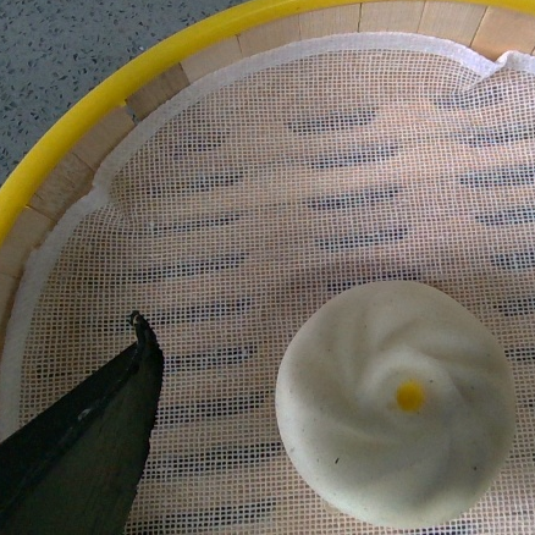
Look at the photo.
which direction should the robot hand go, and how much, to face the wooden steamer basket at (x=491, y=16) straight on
Right: 3.8 centimeters, up: 5.8 centimeters.
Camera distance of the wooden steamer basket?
13.1 centimeters.
